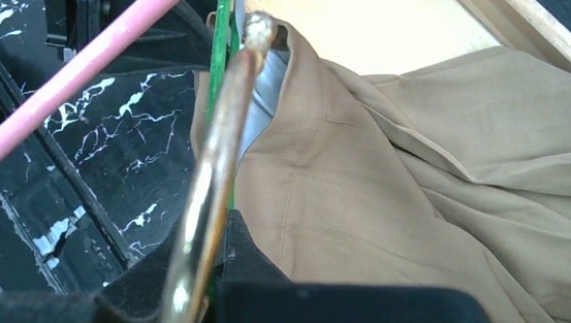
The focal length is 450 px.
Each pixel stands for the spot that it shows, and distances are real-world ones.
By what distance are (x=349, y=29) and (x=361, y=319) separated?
0.409 m

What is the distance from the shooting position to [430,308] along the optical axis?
1.35 inches

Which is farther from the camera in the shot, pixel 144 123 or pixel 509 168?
pixel 144 123

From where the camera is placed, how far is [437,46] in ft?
1.355

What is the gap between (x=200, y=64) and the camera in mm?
261

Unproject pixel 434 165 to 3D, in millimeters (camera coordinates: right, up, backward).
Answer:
(117, -3, -371)

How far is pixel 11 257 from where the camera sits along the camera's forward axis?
41.0cm

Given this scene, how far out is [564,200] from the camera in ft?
1.147

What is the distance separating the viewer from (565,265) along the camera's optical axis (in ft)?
1.122

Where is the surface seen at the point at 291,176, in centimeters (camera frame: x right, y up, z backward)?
(0.3, -1.1, -32.5)

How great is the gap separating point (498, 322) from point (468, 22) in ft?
0.824

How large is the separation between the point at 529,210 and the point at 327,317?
0.360 metres

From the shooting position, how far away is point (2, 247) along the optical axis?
16.19 inches

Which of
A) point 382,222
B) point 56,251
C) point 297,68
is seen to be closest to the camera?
point 297,68

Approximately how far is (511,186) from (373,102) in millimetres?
121

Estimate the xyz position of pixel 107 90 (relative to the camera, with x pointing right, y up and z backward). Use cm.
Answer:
(-17.5, 7.0, -42.4)

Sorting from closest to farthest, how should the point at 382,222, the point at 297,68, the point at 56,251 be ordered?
the point at 297,68, the point at 382,222, the point at 56,251

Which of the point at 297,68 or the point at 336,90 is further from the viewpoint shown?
the point at 336,90

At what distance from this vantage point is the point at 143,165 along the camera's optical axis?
0.415 m

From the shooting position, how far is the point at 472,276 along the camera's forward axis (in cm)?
33.4

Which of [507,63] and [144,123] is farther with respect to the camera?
[144,123]

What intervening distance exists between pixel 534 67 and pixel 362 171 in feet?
0.501

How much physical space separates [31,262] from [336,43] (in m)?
0.358
